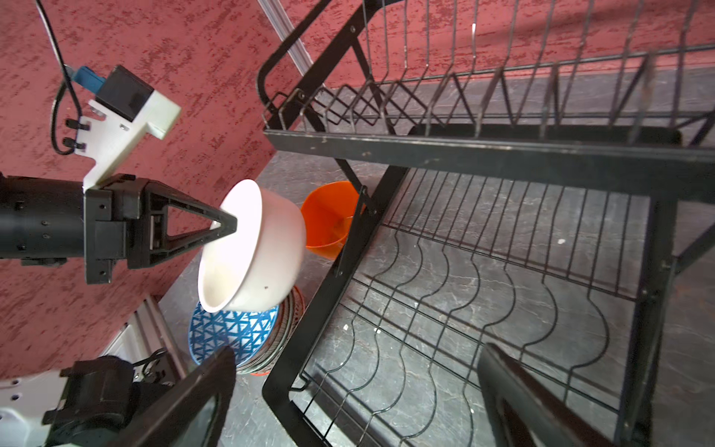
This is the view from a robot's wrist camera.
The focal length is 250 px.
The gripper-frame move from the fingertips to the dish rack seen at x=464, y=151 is 47 millimetres right, 64 millimetres up and 46 millimetres forward.
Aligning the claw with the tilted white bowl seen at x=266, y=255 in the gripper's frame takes 74 millimetres left and 31 millimetres down.
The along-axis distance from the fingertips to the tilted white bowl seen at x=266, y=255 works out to 112 millimetres.
